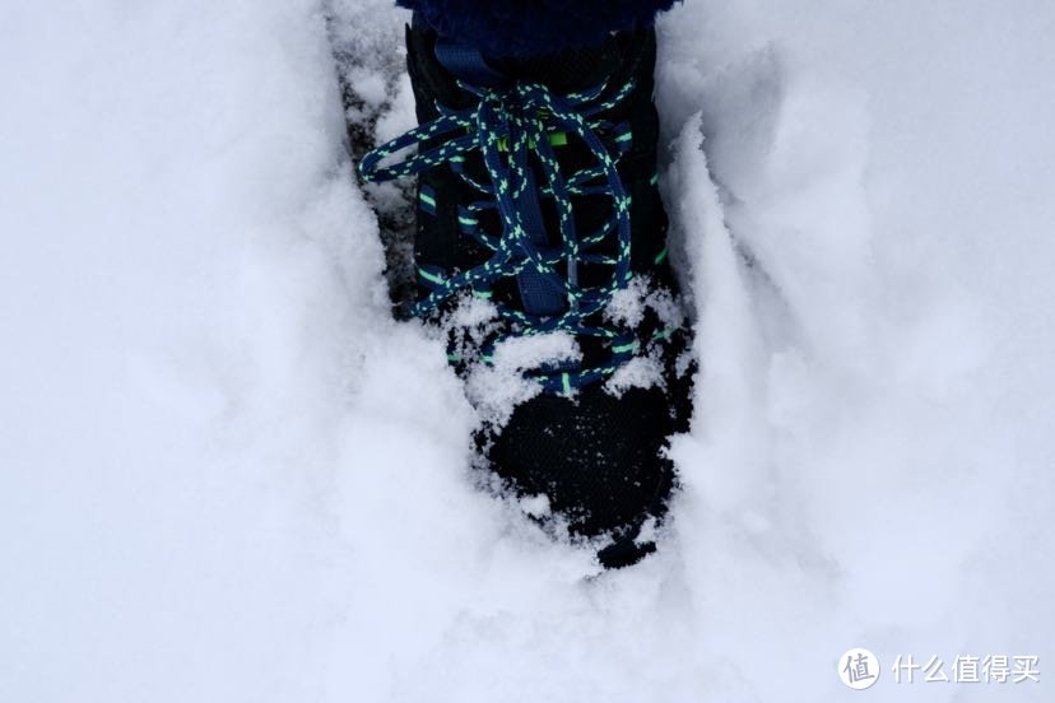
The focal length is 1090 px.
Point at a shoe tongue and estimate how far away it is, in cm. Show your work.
Pixel: (562, 66)
Opposite edges: (491, 66), (618, 63)
Size in pixels = √((618 - 491)² + (66 - 63)²) = 127 px
Physical size ≈ 4.8 cm
Depth = focal length × physical size / size in pixels = 1090 × 4.8 / 127 = 41.2 cm
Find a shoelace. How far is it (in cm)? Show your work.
Pixel: (510, 178)
Opposite edges: (464, 82), (599, 380)
Size in pixels = √((599 - 464)² + (380 - 82)²) = 327 px
Physical size ≈ 13.1 cm
Depth = focal length × physical size / size in pixels = 1090 × 13.1 / 327 = 43.7 cm
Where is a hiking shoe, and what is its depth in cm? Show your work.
Pixel: (551, 270)
Opposite edges: (501, 60), (619, 564)
Size in pixels = √((619 - 501)² + (564 - 60)²) = 518 px
Physical size ≈ 21.8 cm
Depth = focal length × physical size / size in pixels = 1090 × 21.8 / 518 = 45.9 cm
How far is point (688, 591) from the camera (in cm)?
50.7
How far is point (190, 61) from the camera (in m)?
0.513
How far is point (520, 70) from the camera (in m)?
0.410
